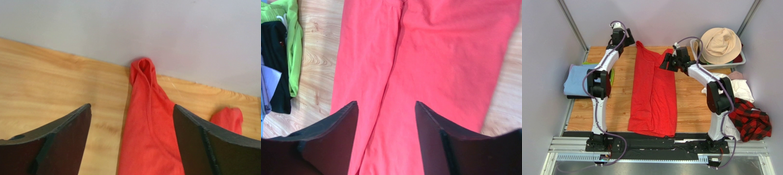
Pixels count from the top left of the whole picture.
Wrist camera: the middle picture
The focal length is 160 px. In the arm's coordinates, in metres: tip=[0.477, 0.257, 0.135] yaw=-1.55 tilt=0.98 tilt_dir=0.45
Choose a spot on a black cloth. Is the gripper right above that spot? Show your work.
Black cloth: at (275, 54)
Going straight down, the gripper lands at: (425, 95)
Gap right in the picture ≈ -0.358 m
Gap up in the picture ≈ 0.091 m
Picture right, in the arm's axes = (cos(yaw), sin(yaw)) = (cos(-1.55), sin(-1.55)) = (0.021, -1.000)
Picture up, in the arm's axes = (-sin(yaw), cos(yaw)) = (1.000, 0.021)
Move = gap right × picture right + gap up × picture up = -0.358 × (0.021, -1.000) + 0.091 × (1.000, 0.021) = (0.083, 0.360) m
Target = tip + move = (0.477, 0.257) + (0.083, 0.360) = (0.560, 0.617) m
Length of the move = √(0.083² + 0.360²) = 0.369 m
Lined up (within 0.02 m)? 0.369 ≥ 0.02, so no
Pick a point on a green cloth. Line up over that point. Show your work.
Green cloth: at (293, 43)
Going straight down, the gripper lands at: (425, 95)
Gap right in the picture ≈ -0.342 m
Gap up in the picture ≈ 0.123 m
Picture right, in the arm's axes = (cos(yaw), sin(yaw)) = (cos(-1.55), sin(-1.55)) = (0.021, -1.000)
Picture up, in the arm's axes = (-sin(yaw), cos(yaw)) = (1.000, 0.021)
Move = gap right × picture right + gap up × picture up = -0.342 × (0.021, -1.000) + 0.123 × (1.000, 0.021) = (0.116, 0.345) m
Target = tip + move = (0.477, 0.257) + (0.116, 0.345) = (0.593, 0.602) m
Length of the move = √(0.116² + 0.345²) = 0.364 m
Lined up to begin with (within 0.02 m)? 0.364 ≥ 0.02, so no
